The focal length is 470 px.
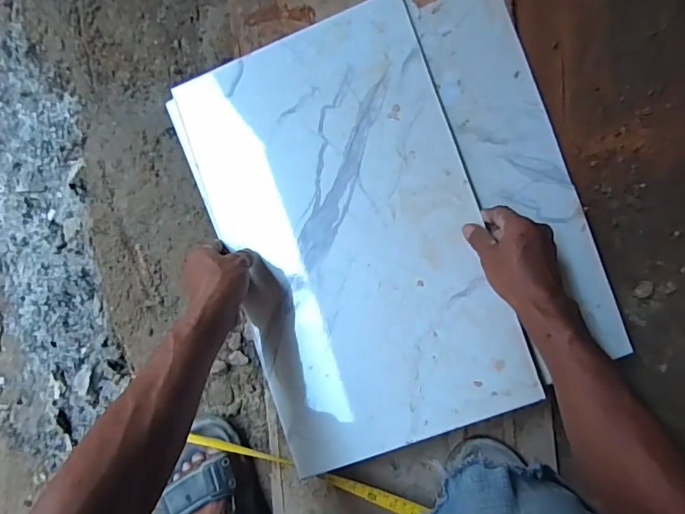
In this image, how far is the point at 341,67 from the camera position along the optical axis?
1.858ft

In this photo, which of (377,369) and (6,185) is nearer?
(377,369)

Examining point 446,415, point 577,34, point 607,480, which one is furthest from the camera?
point 577,34

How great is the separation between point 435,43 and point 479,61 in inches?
2.20

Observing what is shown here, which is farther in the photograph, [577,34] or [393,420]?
[577,34]

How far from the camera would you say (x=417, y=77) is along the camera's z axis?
54.7 centimetres

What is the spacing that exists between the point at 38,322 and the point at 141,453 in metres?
0.511

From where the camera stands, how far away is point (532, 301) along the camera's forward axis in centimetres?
41.7

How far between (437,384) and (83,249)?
1.711 ft

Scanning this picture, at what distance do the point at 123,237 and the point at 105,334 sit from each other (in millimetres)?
158

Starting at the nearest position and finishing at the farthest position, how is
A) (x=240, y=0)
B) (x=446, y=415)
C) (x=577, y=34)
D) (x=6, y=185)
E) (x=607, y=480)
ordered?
(x=607, y=480) → (x=446, y=415) → (x=577, y=34) → (x=240, y=0) → (x=6, y=185)

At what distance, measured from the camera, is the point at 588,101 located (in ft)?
1.796

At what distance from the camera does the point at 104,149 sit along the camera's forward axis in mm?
663

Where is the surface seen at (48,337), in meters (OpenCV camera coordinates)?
(-0.441, 0.123, 0.709)

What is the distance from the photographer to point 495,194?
1.775 feet

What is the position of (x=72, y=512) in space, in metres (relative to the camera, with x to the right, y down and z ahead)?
(-0.164, 0.156, 0.280)

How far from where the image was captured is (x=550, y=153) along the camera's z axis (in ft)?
1.740

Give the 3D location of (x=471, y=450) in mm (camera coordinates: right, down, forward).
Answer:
(149, 222, 518)

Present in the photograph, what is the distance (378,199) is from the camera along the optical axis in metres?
0.541

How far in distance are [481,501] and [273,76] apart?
1.699 feet

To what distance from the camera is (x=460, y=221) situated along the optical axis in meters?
0.517

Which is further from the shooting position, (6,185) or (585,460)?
(6,185)

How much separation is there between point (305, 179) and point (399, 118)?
5.06 inches
